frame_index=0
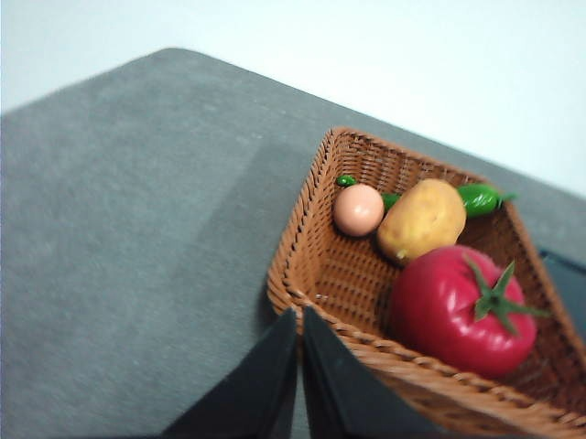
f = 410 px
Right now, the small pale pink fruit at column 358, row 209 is 0.227 m from the gripper tips.
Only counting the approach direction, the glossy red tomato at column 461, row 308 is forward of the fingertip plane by 0.096 m.
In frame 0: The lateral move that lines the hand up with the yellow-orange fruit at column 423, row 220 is 0.094 m to the right.
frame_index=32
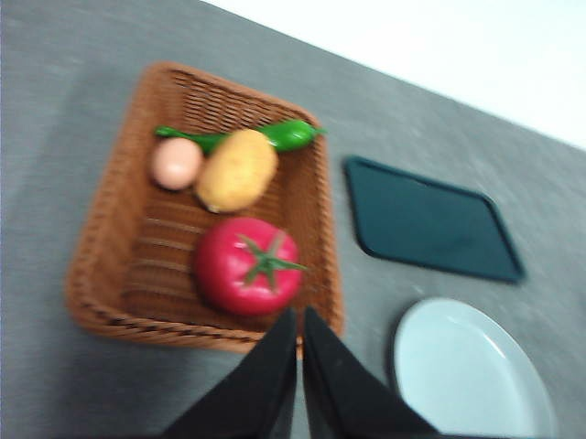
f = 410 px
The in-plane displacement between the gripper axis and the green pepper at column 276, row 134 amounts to 0.026 m to the left and 0.002 m up.
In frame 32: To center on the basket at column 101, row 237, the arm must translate left.
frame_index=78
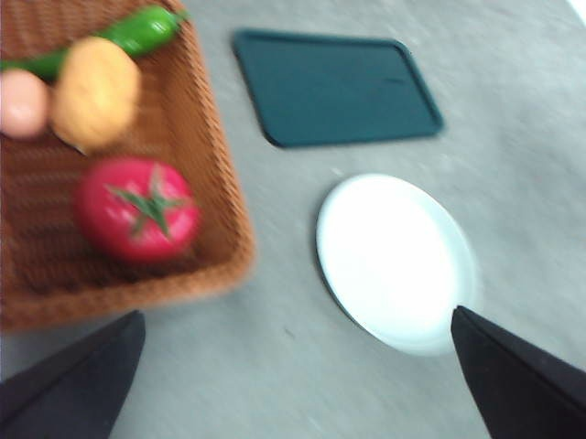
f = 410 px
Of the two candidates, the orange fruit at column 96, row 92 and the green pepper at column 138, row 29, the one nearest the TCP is the orange fruit.
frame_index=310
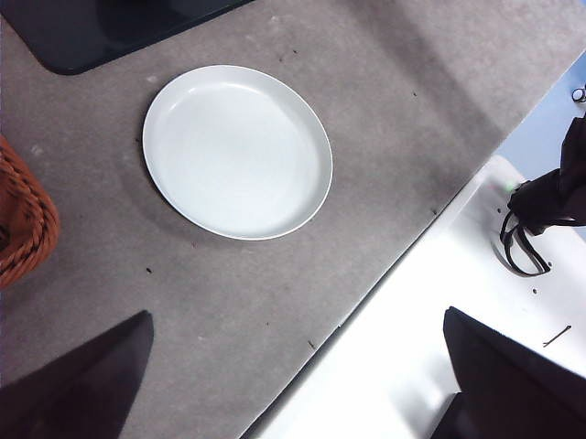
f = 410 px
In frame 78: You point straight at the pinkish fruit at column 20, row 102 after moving 0.213 m to the left and 0.044 m up.
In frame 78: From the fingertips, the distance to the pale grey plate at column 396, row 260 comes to 0.335 m.
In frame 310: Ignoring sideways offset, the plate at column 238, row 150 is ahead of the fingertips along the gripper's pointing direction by 0.309 m.
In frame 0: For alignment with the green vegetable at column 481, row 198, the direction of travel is right.
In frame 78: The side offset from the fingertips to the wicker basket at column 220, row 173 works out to 0.066 m to the left.
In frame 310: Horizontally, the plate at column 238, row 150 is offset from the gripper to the left.
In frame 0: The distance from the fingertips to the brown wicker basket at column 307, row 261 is 0.156 m.
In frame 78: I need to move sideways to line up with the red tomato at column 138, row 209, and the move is 0.111 m to the left.
